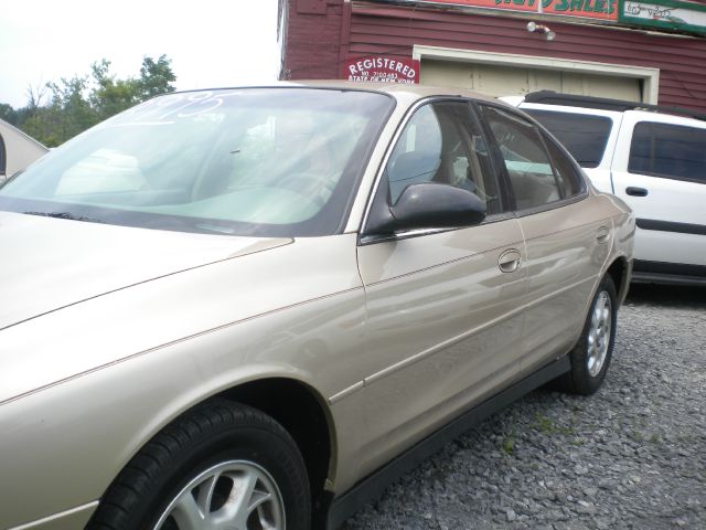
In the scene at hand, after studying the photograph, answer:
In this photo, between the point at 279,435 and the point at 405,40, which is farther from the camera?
the point at 405,40

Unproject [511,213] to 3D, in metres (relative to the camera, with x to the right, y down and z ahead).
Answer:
(0.64, -0.21, 3.04)

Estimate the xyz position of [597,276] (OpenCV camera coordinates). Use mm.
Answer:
(1230, 58, 3775)

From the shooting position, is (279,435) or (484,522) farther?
(484,522)

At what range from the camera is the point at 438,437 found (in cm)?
262

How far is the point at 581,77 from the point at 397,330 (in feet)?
39.3

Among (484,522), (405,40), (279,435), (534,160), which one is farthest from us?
(405,40)

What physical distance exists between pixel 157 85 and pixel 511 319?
74316 millimetres

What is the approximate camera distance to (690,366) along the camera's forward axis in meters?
4.72

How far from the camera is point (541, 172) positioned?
3562mm

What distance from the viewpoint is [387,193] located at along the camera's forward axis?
7.80 feet

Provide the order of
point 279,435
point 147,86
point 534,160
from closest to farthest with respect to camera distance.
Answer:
1. point 279,435
2. point 534,160
3. point 147,86

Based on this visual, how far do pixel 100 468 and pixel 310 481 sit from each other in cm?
81

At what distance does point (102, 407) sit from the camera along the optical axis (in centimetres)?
146

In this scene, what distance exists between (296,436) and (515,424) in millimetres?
1837

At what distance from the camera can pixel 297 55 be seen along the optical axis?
11.5 metres

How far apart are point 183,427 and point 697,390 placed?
3510 mm

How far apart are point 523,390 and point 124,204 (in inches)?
73.4

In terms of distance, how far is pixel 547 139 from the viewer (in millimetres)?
3791

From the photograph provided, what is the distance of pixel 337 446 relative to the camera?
6.77 feet

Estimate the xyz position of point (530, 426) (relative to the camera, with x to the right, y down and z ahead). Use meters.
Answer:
(0.85, 0.78, 3.61)

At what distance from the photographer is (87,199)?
243 cm

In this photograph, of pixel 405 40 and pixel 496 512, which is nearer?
pixel 496 512
